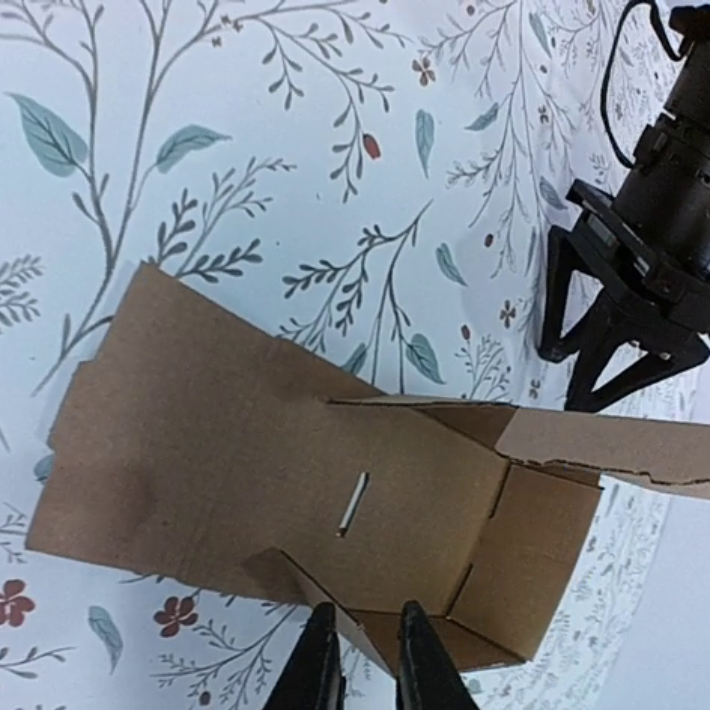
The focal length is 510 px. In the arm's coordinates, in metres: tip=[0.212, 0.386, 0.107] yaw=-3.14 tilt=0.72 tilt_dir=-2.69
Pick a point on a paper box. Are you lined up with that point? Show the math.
Paper box: at (227, 462)
Going straight down, the gripper lands at: (193, 484)
Gap right in the picture ≈ 0.014 m
Gap up in the picture ≈ 0.006 m
Picture right, in the arm's axes = (cos(yaw), sin(yaw)) = (cos(-3.14), sin(-3.14)) = (-1.000, -0.002)
Picture up, in the arm's axes = (-sin(yaw), cos(yaw)) = (0.002, -1.000)
Move = gap right · picture right + gap up · picture up = 0.014 · (-1.000, -0.002) + 0.006 · (0.002, -1.000) = (-0.014, -0.006) m
New position = tip + move = (0.212, 0.386) + (-0.014, -0.006) = (0.198, 0.380) m
Distance to move = √((-0.014)² + (-0.006)²) = 0.015 m
Lined up (within 0.02 m)? 0.015 < 0.02, so yes
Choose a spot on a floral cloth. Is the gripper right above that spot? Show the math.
Floral cloth: at (351, 169)
Going straight down, the gripper lands at: (193, 484)
Gap right in the picture ≈ 0.070 m
Gap up in the picture ≈ 0.113 m
Picture right, in the arm's axes = (cos(yaw), sin(yaw)) = (cos(-3.14), sin(-3.14)) = (-1.000, -0.002)
Picture up, in the arm's axes = (-sin(yaw), cos(yaw)) = (0.002, -1.000)
Move = gap right · picture right + gap up · picture up = 0.070 · (-1.000, -0.002) + 0.113 · (0.002, -1.000) = (-0.070, -0.113) m
New position = tip + move = (0.212, 0.386) + (-0.070, -0.113) = (0.142, 0.273) m
Distance to move = √((-0.070)² + (-0.113)²) = 0.133 m
Lined up (within 0.02 m)? 0.133 ≥ 0.02, so no
